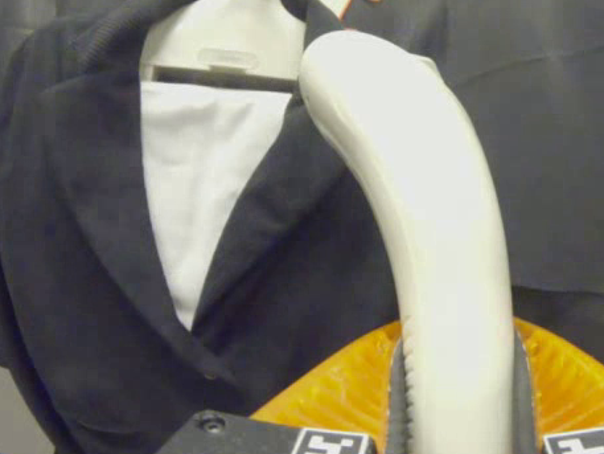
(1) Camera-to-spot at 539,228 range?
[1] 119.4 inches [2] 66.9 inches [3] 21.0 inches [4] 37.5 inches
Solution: [3]
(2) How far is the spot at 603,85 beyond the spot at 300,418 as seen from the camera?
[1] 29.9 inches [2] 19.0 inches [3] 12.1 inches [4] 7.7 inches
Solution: [3]
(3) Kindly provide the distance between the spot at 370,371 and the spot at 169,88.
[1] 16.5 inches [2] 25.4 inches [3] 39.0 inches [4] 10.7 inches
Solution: [4]
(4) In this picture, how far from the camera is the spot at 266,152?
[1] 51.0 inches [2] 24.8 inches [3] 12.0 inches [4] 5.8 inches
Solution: [3]
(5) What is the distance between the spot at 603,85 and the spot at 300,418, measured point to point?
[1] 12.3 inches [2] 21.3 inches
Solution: [2]
